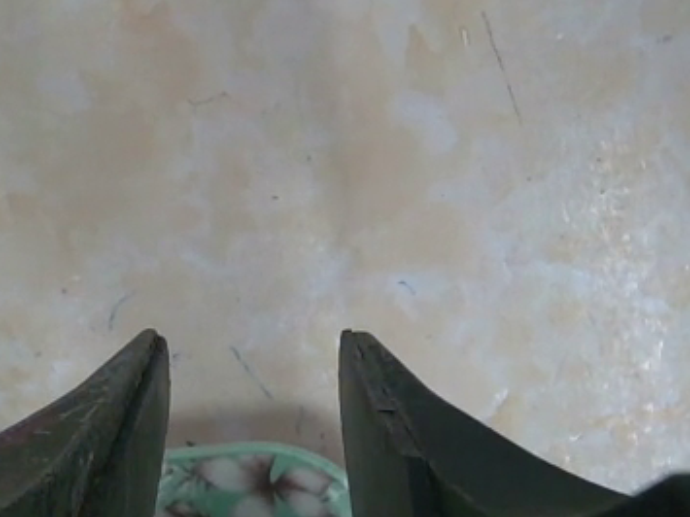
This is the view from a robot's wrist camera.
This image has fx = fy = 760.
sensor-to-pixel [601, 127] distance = 25.0cm
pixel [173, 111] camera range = 26.4cm
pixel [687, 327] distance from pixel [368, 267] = 10.6cm
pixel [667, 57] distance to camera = 24.4cm
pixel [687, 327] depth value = 25.9cm
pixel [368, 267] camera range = 26.8cm
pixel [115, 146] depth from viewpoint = 26.9cm
